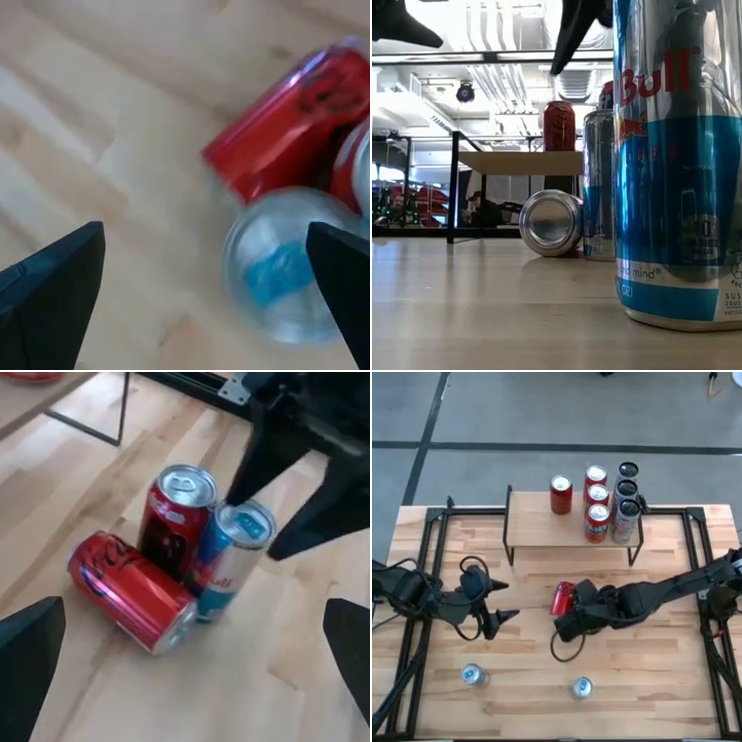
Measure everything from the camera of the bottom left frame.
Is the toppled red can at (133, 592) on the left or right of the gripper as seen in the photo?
left

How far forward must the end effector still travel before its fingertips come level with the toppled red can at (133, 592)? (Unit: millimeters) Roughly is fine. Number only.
196

